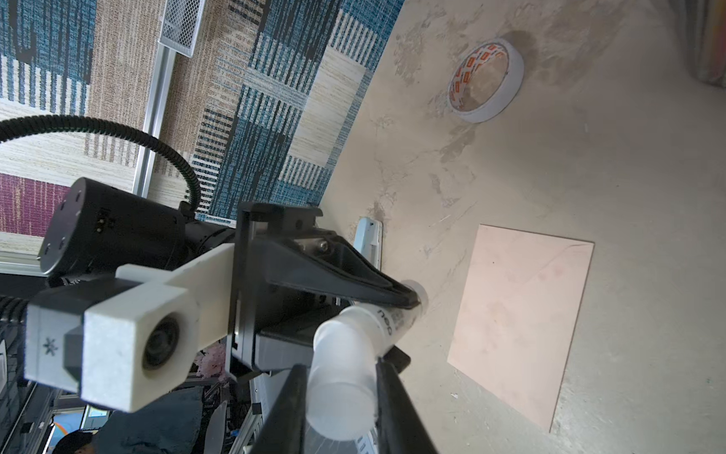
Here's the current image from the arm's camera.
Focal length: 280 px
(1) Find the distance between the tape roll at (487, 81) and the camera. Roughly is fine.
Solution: 0.38 meters
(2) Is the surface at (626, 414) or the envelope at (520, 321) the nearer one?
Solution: the surface at (626, 414)
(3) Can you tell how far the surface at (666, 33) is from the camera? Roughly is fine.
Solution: 0.25 meters
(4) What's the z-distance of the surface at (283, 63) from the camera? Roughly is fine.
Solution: 0.60 meters
